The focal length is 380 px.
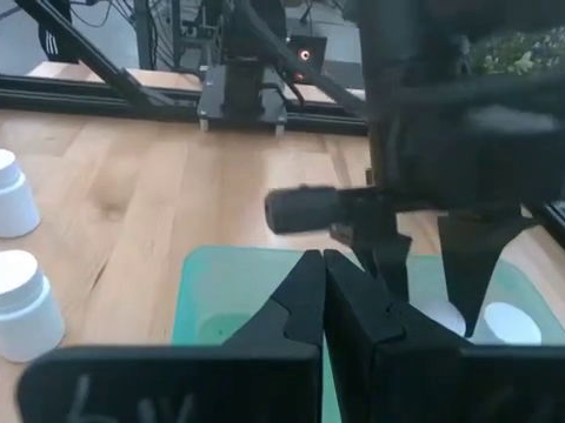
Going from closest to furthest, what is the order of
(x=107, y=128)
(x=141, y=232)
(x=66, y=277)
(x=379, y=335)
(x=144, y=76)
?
(x=379, y=335)
(x=66, y=277)
(x=141, y=232)
(x=107, y=128)
(x=144, y=76)

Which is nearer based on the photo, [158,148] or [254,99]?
[158,148]

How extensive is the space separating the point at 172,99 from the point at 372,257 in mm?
459

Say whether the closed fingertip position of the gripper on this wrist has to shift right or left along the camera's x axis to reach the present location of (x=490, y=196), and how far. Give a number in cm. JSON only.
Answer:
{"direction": "right", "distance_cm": 7.6}

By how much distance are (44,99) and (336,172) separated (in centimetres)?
40.4

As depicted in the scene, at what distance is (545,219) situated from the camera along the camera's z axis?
455 mm

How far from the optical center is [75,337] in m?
0.28

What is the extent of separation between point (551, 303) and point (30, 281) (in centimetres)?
42.8

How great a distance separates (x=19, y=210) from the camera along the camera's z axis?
0.33 meters

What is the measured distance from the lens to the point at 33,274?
0.23m

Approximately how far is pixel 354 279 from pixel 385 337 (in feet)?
0.08

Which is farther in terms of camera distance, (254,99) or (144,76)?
(144,76)

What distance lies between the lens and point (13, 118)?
0.50 m

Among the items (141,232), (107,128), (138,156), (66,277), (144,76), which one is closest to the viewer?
(66,277)

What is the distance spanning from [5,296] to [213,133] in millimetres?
357

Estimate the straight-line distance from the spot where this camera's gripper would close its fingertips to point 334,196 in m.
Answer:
0.09

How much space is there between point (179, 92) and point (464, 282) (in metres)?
0.50

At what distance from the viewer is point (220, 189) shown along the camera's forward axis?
43.6 cm

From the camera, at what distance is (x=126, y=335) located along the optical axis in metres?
0.28

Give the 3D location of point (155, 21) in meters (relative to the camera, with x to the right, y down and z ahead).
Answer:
(-0.542, -0.817, 1.649)

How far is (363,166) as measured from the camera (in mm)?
515

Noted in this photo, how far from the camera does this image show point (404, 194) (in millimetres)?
193

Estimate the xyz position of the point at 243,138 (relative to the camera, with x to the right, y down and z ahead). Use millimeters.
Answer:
(-55, -102, 537)

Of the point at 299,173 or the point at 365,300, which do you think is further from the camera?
the point at 299,173

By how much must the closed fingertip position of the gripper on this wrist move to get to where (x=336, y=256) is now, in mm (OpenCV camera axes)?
(2, -7, -8)

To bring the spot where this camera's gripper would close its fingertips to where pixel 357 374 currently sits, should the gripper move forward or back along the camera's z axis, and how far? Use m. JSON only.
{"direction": "back", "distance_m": 0.036}

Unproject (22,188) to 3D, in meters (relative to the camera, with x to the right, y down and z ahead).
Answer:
(-0.222, -0.020, 0.328)
